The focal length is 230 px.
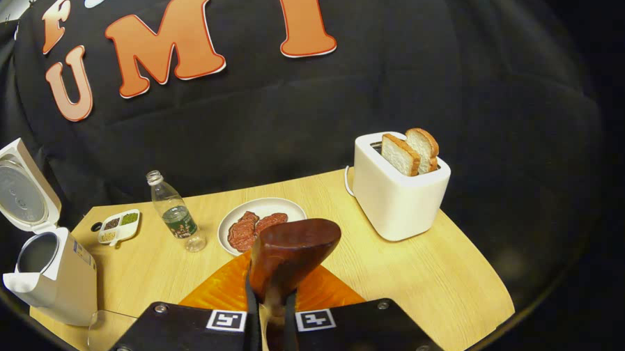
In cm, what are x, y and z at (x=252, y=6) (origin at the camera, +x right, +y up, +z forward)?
(-13.3, 50.8, 42.0)

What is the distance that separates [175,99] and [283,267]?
644 mm

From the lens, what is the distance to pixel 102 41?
32.3 cm

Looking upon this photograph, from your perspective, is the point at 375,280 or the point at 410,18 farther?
the point at 410,18

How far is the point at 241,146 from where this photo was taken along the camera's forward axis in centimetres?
64.5

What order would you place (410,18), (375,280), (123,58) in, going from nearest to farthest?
(375,280)
(123,58)
(410,18)

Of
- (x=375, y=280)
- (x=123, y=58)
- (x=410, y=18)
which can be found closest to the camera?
(x=375, y=280)

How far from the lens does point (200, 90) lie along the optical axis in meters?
0.521

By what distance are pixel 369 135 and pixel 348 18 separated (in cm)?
40.1

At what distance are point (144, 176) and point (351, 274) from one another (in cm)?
74.5

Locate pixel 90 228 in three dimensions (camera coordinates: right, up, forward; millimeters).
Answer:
(-744, -247, 468)

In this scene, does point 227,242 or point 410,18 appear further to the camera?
point 410,18

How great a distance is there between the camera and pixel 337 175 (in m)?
0.653

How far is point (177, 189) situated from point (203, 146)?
8.96 inches

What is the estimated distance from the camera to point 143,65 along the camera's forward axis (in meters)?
0.429

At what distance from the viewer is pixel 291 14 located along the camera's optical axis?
0.456 metres

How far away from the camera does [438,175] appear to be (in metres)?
0.321

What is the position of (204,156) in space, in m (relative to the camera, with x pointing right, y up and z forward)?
(-0.334, 0.064, 0.636)

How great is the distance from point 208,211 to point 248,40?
54.2 centimetres

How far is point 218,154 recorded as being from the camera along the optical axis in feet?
2.114

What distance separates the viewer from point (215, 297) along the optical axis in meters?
0.082

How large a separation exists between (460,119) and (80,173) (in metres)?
1.555

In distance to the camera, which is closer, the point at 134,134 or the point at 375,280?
the point at 375,280
